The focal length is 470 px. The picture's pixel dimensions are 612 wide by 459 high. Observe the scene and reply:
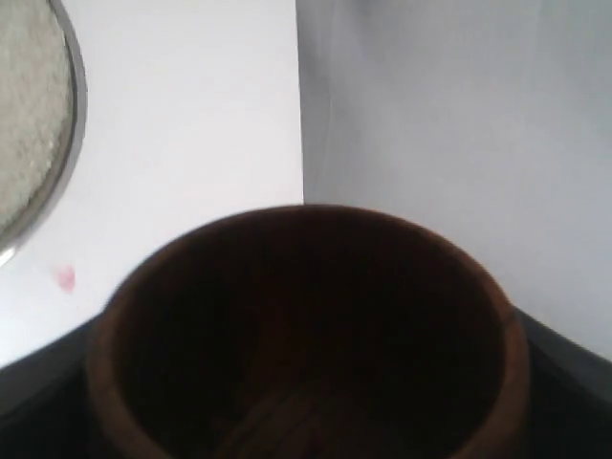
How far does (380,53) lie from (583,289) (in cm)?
37.4

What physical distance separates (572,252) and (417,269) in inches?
20.37

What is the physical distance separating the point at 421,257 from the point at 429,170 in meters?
0.53

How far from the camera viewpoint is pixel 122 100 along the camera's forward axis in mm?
346

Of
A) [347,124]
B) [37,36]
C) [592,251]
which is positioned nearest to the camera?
[37,36]

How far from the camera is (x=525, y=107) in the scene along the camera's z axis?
522 mm

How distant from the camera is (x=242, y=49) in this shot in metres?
0.43

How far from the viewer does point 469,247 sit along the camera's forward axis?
62.0cm

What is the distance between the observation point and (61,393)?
0.239 ft

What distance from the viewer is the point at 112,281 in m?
0.37

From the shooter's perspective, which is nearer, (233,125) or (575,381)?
(575,381)

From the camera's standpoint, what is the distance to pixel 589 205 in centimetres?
51.6

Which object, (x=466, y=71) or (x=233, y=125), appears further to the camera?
(x=466, y=71)

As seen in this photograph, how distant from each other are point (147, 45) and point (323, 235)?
0.29 m

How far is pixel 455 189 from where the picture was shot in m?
0.60

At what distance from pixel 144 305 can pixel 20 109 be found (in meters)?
0.22

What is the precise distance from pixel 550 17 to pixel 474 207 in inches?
8.90

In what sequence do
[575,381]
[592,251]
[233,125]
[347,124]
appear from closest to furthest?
[575,381], [233,125], [592,251], [347,124]

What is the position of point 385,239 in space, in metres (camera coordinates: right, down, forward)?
(0.019, 0.007, 0.113)

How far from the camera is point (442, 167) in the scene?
60.7 centimetres

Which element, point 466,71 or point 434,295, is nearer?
point 434,295

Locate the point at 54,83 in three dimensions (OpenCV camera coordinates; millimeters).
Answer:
(-143, -73, 272)

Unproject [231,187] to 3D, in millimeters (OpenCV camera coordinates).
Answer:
(-72, -23, 462)
